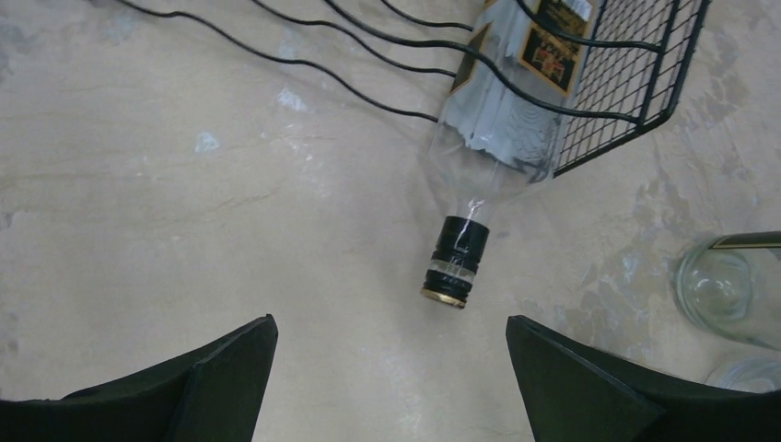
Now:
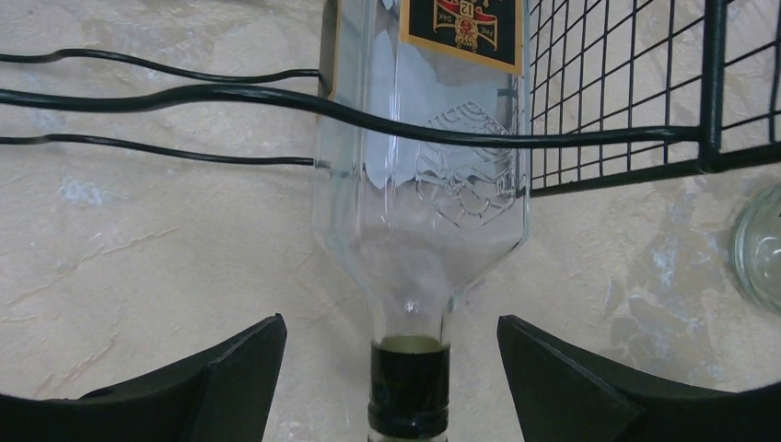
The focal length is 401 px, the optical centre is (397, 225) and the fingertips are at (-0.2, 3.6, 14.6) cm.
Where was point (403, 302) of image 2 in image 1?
[470, 198]
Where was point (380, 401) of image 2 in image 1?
[443, 244]
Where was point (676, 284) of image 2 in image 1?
[633, 283]
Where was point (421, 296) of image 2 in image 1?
[481, 197]
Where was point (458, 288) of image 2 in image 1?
[502, 201]
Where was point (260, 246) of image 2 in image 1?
[380, 165]
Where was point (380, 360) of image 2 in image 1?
[450, 221]
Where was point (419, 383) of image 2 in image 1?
[469, 238]
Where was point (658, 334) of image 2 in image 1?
[614, 312]
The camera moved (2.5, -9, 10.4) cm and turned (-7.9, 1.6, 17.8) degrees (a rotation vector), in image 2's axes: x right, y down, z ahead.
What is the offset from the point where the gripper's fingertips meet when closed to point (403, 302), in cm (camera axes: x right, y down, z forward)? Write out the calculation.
Same point in image 1: (470, 198)
Lens distortion: small
Without the rotation = (470, 198) rotated by (7.9, -1.6, -17.8) degrees = (440, 123)
Shift in y = 123 - 302 = -179 px
Pixels from centre = 123 - 225 = -102 px
Depth = (focal length × move down - pixels from centre × move ahead) / shift = (401 × (-9) - (-102) × 10.4) / (-179) = (-3609 - (-1060.8)) / (-179) = -2548.2 / (-179) = 14.2 cm
Right of the camera = (x - centre x) × depth / focal length = (403 - 397) × 14.2 / 401 = 0.2 cm
Down from the camera = (y - centre y) × depth / focal length = (302 - 225) × 14.2 / 401 = 2.7 cm
From the fingertips = (right, down, depth) - fingertips = (0.2, 2.7, 14.2) - (-0.2, 3.6, 14.6) = (0.4, -0.9, -0.4) cm
Is that point where the fingertips would close? yes
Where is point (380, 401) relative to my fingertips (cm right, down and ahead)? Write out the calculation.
Same point in image 1: (443, 244)
Lens distortion: small
Without the rotation = (443, 244) rotated by (7.9, -1.6, -17.8) degrees = (427, 176)
Shift in y = 176 - 401 = -225 px
Pixels from centre = 176 - 225 = -49 px
Depth = (focal length × move down - pixels from centre × move ahead) / shift = (401 × (-9) - (-49) × 10.4) / (-225) = (-3609 - (-509.6)) / (-225) = -3099.4 / (-225) = 13.8 cm
Right of the camera = (x - centre x) × depth / focal length = (380 - 397) × 13.8 / 401 = -0.6 cm
Down from the camera = (y - centre y) × depth / focal length = (401 - 225) × 13.8 / 401 = 6.1 cm
From the fingertips = (right, down, depth) - fingertips = (-0.6, 6.1, 13.8) - (-0.2, 3.6, 14.6) = (-0.4, 2.5, -0.8) cm
Is that point where the fingertips would close? maybe
